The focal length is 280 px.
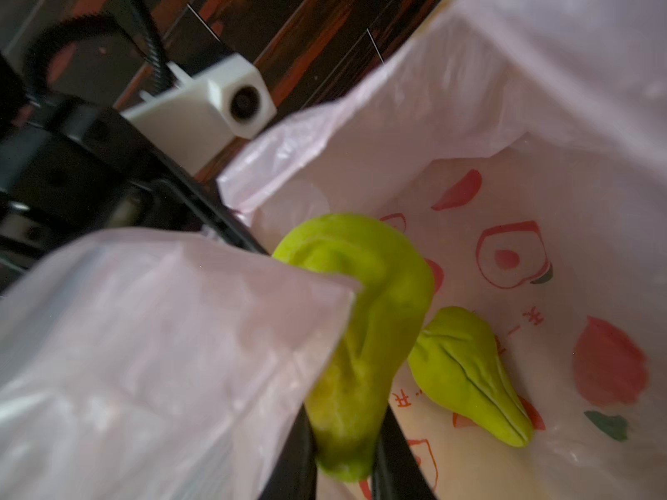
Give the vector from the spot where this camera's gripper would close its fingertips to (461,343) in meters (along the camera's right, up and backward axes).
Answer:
(0.094, -0.016, -0.112)

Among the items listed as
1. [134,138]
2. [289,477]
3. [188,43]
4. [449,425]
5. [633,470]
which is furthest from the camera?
[188,43]

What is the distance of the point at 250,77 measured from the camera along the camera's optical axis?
165mm

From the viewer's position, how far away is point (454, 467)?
0.21 metres

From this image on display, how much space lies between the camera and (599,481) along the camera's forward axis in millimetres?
165

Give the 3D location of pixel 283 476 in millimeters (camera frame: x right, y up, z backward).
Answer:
(-11, -46, -61)

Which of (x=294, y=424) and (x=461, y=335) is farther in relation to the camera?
(x=461, y=335)

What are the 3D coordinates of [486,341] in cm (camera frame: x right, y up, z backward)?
(11.8, -6.6, -21.2)

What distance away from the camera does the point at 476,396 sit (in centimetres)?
19.3

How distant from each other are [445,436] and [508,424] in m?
0.05

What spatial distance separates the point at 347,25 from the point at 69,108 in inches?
21.63

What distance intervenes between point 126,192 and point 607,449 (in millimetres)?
301

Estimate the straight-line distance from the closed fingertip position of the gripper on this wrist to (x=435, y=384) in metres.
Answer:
0.13

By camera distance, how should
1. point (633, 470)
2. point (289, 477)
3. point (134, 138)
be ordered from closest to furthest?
point (289, 477), point (134, 138), point (633, 470)

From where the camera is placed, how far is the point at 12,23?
1.230ft

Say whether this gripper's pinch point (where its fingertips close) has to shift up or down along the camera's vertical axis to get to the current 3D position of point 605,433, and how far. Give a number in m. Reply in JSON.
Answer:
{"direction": "down", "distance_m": 0.059}

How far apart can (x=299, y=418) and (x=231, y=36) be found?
22.37 inches

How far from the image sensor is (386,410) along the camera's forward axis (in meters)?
0.08

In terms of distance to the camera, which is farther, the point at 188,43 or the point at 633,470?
the point at 188,43

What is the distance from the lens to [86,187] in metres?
0.12

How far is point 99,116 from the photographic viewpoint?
123 mm

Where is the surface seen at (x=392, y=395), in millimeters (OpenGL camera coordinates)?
(54, -125, -256)

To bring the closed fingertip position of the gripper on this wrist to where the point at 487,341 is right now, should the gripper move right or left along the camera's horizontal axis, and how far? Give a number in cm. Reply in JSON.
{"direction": "right", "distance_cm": 11.7}

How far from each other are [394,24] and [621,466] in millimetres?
682

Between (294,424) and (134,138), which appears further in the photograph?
(134,138)

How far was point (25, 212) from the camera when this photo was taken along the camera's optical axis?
0.375ft
